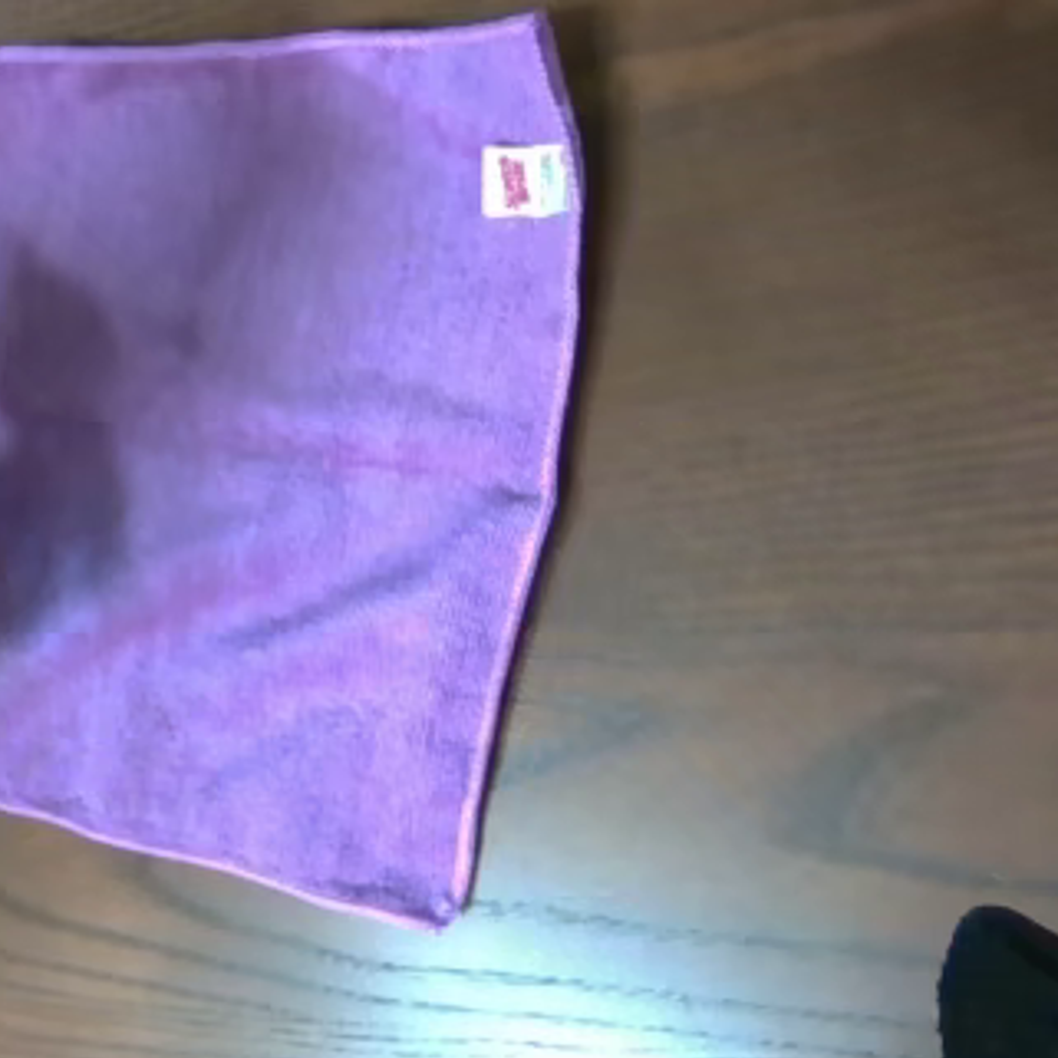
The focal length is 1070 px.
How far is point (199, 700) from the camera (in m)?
0.379
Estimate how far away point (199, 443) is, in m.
0.384
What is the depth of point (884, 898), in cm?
28.9
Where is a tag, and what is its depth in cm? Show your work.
Position in the image: (519, 169)
Opposite edges: (482, 181), (568, 181)
Size in pixels = 568 - 482 = 86 px
Real size ≈ 2.8 cm
Distance from the camera = focal length * real size / size in pixels = 1070 * 2.8 / 86 = 34.8 cm
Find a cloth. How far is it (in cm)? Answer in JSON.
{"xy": [225, 334], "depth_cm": 38.1}
